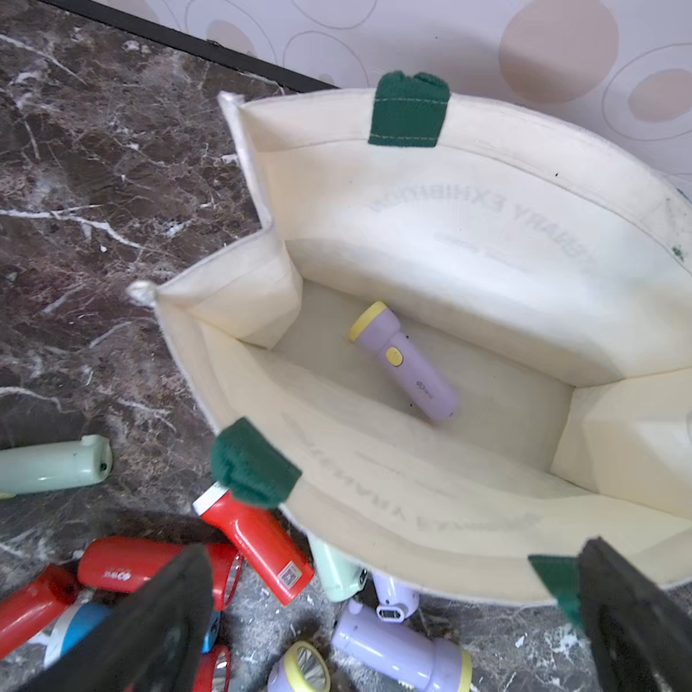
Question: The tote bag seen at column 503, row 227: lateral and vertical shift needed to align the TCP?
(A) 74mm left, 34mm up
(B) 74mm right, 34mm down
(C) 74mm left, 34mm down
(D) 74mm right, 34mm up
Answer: (D)

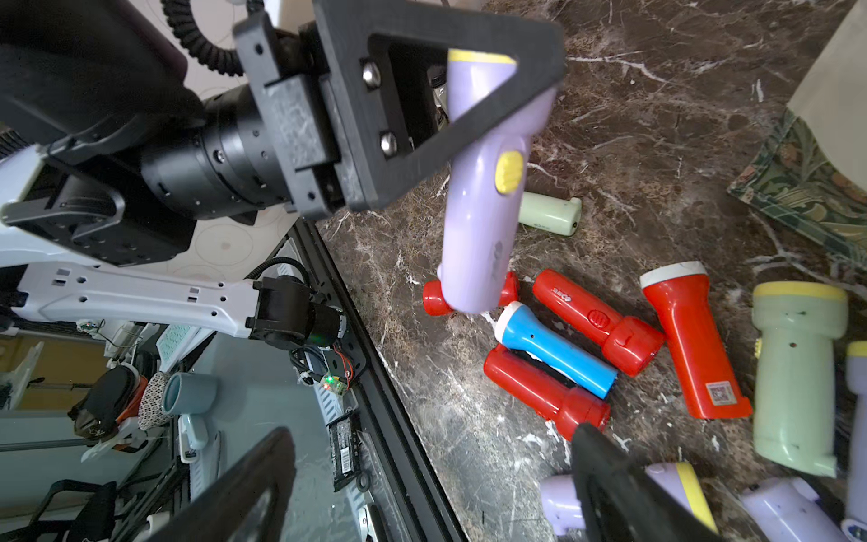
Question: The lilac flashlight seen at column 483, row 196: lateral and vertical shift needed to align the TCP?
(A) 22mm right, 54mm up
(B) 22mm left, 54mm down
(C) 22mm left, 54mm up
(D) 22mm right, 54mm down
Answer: (A)

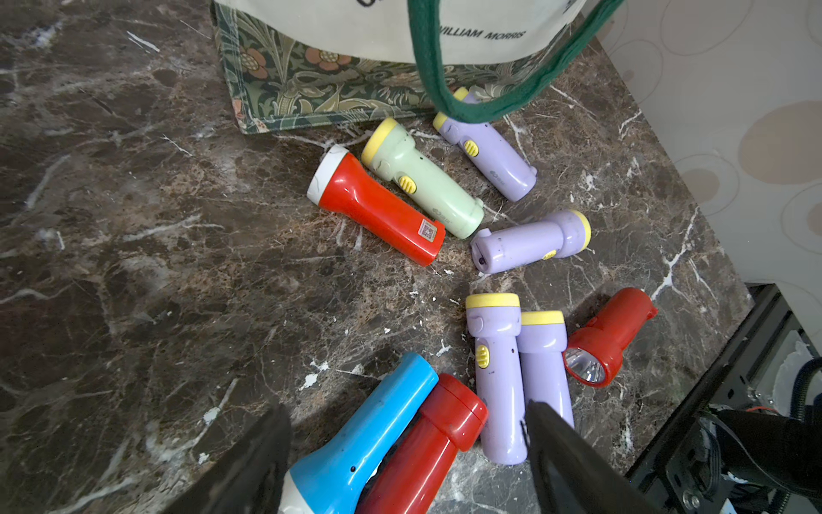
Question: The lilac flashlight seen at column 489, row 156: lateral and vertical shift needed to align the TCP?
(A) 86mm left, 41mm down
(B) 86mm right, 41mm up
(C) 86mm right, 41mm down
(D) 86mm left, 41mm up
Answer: (B)

